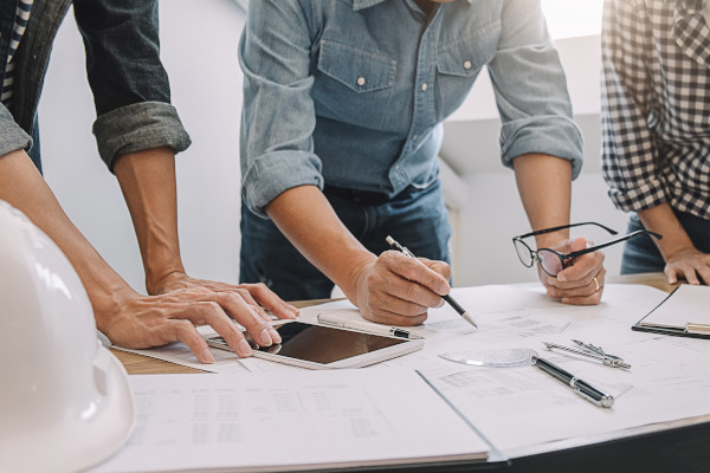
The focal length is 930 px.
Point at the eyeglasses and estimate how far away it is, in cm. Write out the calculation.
Pixel: (562, 259)
Edge pixels: (518, 257), (659, 233)
Size in pixels = sqrt((659 - 518)**2 + (257 - 233)**2) = 143 px
Physical size ~ 17.5 cm
Distance from the camera = focal length * physical size / size in pixels = 930 * 17.5 / 143 = 113.8 cm
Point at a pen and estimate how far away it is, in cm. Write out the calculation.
Pixel: (369, 328)
Edge pixels: (317, 318), (423, 337)
Size in pixels = sqrt((423 - 317)**2 + (337 - 318)**2) = 108 px
Physical size ~ 10.9 cm
Distance from the camera = focal length * physical size / size in pixels = 930 * 10.9 / 108 = 93.9 cm
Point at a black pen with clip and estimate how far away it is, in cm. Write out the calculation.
Pixel: (443, 297)
Edge pixels: (388, 235), (477, 328)
Size in pixels = sqrt((477 - 388)**2 + (328 - 235)**2) = 129 px
Physical size ~ 14.0 cm
Distance from the camera = focal length * physical size / size in pixels = 930 * 14.0 / 129 = 100.9 cm
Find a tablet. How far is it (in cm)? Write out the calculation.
Pixel: (327, 347)
Edge pixels: (208, 342), (421, 347)
Size in pixels = sqrt((421 - 208)**2 + (347 - 342)**2) = 213 px
Physical size ~ 19.7 cm
Distance from the camera = focal length * physical size / size in pixels = 930 * 19.7 / 213 = 86.0 cm
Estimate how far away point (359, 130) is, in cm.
129.1
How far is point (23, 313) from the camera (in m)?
0.637
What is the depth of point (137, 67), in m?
1.096
